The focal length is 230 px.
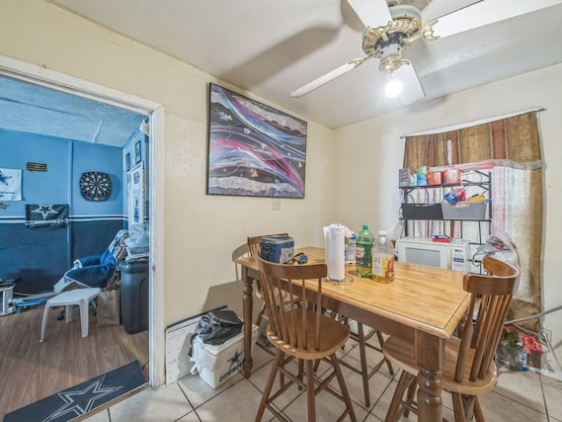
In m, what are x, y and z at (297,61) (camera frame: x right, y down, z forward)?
(0.14, -1.18, 1.79)

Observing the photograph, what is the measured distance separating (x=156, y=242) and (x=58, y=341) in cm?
172

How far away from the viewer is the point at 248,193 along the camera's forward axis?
2.26m

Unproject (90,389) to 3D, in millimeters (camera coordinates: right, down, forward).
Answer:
(-1384, 1299, 1673)

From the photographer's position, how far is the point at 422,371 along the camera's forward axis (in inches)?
34.7

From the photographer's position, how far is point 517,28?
1407mm

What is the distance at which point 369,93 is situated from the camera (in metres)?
2.23

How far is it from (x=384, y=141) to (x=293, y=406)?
2702 mm

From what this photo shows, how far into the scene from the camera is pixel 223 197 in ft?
6.92

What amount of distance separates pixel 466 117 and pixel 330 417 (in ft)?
8.99

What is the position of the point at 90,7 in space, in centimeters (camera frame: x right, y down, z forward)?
(-110, -118, 133)

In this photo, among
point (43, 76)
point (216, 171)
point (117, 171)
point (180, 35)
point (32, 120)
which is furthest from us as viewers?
point (117, 171)

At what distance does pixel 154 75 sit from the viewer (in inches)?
66.5

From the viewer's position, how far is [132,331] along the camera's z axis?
8.09ft

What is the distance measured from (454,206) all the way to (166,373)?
9.35ft

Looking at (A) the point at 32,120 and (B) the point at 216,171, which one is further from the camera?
(A) the point at 32,120

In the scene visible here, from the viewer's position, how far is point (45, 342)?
2.23 meters

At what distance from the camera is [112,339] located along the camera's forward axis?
2.33m

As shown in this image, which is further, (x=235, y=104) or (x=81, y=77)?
(x=235, y=104)

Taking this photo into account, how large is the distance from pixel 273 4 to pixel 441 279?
1.86m

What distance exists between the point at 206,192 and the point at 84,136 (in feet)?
9.84

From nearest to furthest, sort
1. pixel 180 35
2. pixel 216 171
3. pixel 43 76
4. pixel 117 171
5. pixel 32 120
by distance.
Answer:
pixel 43 76, pixel 180 35, pixel 216 171, pixel 32 120, pixel 117 171
